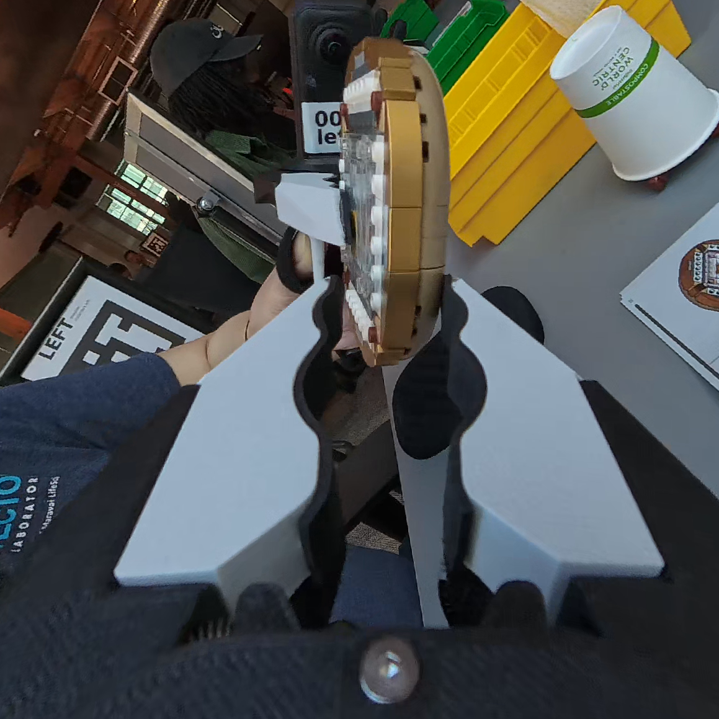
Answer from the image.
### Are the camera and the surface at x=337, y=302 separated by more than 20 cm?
nope

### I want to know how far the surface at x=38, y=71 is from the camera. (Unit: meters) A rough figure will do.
around 4.54 m

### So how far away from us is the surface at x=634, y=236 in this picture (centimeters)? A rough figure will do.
around 39 cm

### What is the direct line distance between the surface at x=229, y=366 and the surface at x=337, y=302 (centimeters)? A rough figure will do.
around 4 cm

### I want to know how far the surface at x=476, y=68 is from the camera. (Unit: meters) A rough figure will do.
around 0.61 m

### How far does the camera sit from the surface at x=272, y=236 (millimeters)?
around 872 mm

